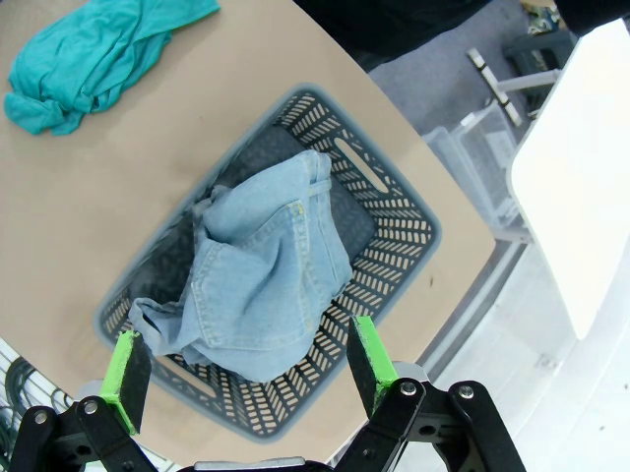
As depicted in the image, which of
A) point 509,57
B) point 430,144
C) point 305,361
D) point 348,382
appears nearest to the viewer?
point 305,361

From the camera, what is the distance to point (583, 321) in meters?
0.732

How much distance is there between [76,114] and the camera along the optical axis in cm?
32.8

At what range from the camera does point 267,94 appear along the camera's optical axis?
410mm

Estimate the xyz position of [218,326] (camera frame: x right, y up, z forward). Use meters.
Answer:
(-0.084, -0.072, 0.296)

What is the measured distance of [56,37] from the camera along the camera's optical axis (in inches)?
11.37

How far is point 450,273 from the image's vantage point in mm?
529

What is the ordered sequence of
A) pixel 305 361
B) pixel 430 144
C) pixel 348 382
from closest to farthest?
pixel 305 361 < pixel 348 382 < pixel 430 144

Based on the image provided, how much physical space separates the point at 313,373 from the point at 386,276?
13.1cm

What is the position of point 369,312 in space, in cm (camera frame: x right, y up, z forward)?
(5.7, -7.1, 36.5)

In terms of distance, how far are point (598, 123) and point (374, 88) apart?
712mm

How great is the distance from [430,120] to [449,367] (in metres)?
1.168

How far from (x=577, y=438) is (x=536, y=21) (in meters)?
2.251

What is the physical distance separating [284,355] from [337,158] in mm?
223

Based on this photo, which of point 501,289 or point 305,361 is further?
point 501,289

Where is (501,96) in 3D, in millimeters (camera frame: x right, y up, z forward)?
(967, 764, 1564)

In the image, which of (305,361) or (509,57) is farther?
(509,57)

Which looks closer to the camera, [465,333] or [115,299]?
[115,299]

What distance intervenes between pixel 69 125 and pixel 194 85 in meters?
0.159

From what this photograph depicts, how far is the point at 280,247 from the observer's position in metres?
0.309

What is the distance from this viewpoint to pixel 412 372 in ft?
0.357

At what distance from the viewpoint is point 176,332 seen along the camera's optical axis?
1.019 ft

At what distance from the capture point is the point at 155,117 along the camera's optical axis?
37.0 cm
